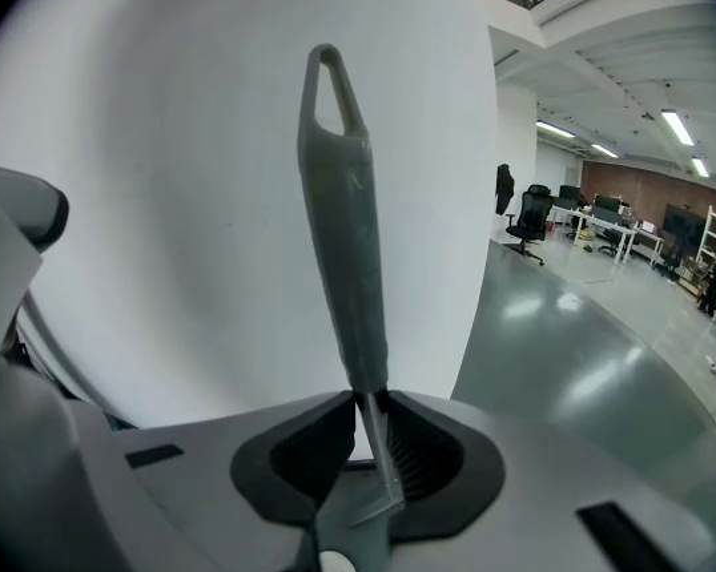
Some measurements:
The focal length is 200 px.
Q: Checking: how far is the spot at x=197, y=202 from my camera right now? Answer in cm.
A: 18.6 cm.
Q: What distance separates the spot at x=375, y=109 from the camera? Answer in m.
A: Its depth is about 0.152 m.
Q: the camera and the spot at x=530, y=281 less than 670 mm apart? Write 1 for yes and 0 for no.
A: 0
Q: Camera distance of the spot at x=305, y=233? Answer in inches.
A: Around 8.2 in.
